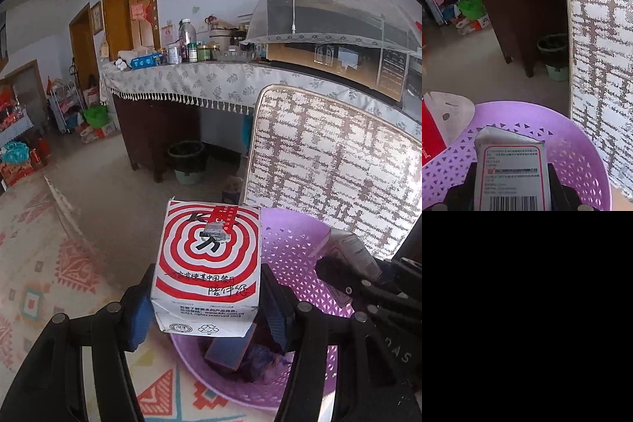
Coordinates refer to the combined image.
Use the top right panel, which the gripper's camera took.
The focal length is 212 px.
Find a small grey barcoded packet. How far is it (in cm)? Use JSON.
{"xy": [512, 182], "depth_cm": 9.4}
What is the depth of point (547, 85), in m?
1.46
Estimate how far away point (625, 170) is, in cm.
38.2
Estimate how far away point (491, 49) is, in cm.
218.1
